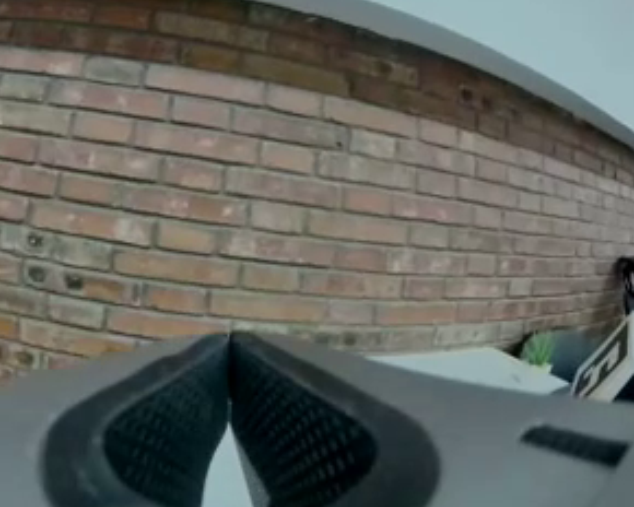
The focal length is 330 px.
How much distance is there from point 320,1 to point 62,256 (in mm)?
665

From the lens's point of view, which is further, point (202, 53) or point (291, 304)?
point (291, 304)

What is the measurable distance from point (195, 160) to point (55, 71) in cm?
32.5

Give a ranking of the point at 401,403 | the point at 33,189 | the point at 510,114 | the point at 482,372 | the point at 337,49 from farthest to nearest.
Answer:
1. the point at 510,114
2. the point at 482,372
3. the point at 337,49
4. the point at 33,189
5. the point at 401,403

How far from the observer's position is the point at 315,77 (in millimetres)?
602

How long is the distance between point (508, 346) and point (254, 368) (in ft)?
3.382

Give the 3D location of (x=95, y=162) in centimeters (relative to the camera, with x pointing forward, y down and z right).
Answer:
(47.5, -14.8, -38.5)

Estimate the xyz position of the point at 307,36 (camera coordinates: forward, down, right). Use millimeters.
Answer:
(580, -433, 0)

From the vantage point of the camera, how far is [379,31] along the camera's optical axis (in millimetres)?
583

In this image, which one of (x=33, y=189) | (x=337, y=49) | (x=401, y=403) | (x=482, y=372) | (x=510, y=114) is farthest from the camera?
(x=510, y=114)

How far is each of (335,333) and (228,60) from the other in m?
0.588

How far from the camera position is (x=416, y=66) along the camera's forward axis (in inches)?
27.05

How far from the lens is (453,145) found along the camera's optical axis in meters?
0.755

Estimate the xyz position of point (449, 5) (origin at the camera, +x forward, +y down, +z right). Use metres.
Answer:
(0.544, -0.464, 0.293)

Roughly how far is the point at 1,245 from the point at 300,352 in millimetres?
647

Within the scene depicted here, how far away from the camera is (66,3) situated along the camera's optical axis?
1.261ft

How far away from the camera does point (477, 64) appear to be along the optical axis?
2.220 feet

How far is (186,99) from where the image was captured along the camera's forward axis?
0.517 meters

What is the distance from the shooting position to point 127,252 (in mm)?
527

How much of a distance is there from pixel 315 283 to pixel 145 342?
1.134ft

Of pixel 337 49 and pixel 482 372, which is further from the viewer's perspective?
pixel 482 372

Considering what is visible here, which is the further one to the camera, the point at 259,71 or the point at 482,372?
the point at 482,372

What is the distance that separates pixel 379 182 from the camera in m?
0.691
